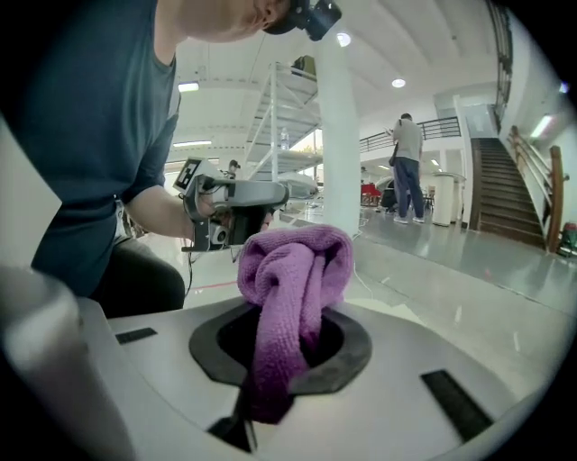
Which is nearest the camera out of pixel <349, 150> and pixel <371, 229>? Tell me briefly.
Going with pixel <349, 150>.
Pixel <337, 107> is how far from the camera? Answer in a sentence.
Pixel <337, 107> sits about 89.3 cm away.
How much larger is the depth of pixel <226, 293> than that of pixel <201, 177>? Tell me briefly.
Something like 71.4 cm.
Find the depth of pixel <290, 117>. Tell me briefly.
Around 115.8 cm.
Can you estimate how far pixel <226, 293> is from pixel <349, 150>? Tell me briefly.
Just about 149.2 cm.
In the actual world, pixel <279, 202> is how far from pixel <371, 229>? Answer in a sentence.
They're about 144.9 cm apart.
